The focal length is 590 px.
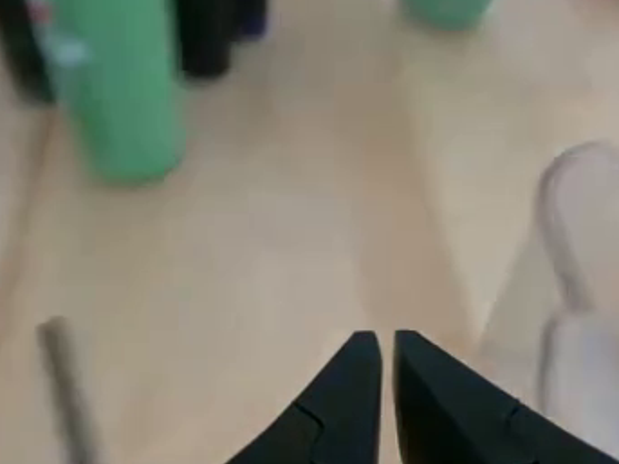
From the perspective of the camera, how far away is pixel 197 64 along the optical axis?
1.046 feet

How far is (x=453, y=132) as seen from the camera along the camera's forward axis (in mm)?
319

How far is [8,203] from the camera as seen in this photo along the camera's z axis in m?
0.267

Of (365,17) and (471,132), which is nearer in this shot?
(471,132)

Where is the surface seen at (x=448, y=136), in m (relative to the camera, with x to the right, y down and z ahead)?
(0.076, -0.052, 0.317)

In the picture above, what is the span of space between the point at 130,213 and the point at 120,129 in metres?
0.039

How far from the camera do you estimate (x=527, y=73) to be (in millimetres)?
358

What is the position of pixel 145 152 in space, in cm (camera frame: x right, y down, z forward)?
(-7.2, -3.5, 26.2)

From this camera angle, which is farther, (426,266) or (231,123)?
(231,123)

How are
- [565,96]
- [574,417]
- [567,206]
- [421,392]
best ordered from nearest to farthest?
1. [421,392]
2. [574,417]
3. [567,206]
4. [565,96]

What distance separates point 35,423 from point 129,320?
50mm

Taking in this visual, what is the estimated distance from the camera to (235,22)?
31.6 cm

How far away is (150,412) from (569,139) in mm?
259

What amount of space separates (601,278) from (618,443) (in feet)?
0.257

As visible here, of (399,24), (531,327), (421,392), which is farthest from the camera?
(399,24)

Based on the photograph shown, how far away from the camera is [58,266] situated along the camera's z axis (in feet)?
0.814

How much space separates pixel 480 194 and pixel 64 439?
0.215 metres

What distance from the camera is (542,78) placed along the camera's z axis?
356mm

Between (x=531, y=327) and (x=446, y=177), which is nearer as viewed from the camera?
(x=531, y=327)

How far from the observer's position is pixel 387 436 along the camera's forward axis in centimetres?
21.3

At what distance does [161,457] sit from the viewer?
203 mm

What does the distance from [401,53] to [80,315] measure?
24.1 cm

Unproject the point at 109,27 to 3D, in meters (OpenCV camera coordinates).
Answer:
(-0.072, -0.073, 0.213)
